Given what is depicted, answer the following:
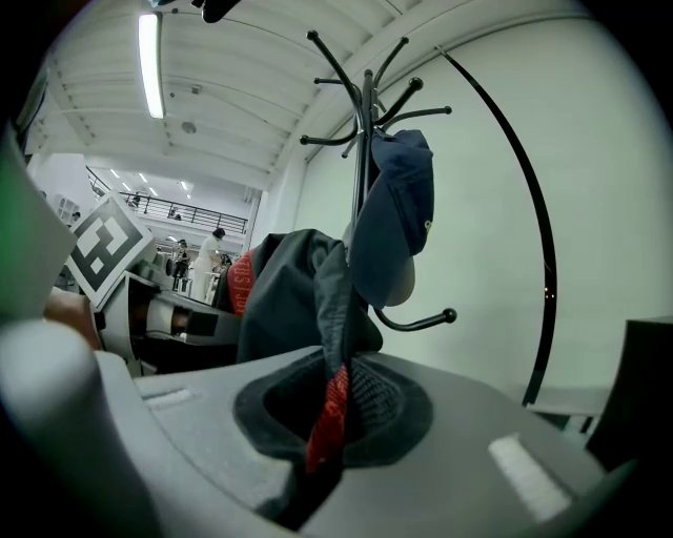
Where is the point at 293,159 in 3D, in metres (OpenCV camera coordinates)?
(-0.541, -1.355, 1.719)

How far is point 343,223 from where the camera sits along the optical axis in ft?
3.122

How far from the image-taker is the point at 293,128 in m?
1.596

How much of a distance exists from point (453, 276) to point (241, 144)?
290.8 centimetres

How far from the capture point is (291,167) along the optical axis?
5.603 ft

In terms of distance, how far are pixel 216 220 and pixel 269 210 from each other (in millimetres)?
5161

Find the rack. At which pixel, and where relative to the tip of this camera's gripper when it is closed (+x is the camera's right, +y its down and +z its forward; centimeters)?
(363, 137), offset (5.1, -27.5, 11.7)

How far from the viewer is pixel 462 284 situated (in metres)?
0.393

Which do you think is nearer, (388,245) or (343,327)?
(343,327)

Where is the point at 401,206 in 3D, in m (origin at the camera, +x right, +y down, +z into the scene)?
(0.062, -0.059, 0.142)

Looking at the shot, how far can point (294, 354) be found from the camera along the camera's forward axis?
89 millimetres

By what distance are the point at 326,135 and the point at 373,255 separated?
1.889 metres

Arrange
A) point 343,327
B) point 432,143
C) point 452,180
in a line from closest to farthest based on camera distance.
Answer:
point 343,327
point 452,180
point 432,143

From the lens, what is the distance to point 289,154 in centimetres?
178.9

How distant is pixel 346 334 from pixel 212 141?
307.6 centimetres

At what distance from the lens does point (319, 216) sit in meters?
1.240

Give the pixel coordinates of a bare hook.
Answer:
[420, 321]

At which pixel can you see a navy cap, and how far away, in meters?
(394, 210), 0.144 meters

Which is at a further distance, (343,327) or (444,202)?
(444,202)

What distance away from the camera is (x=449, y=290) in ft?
1.377
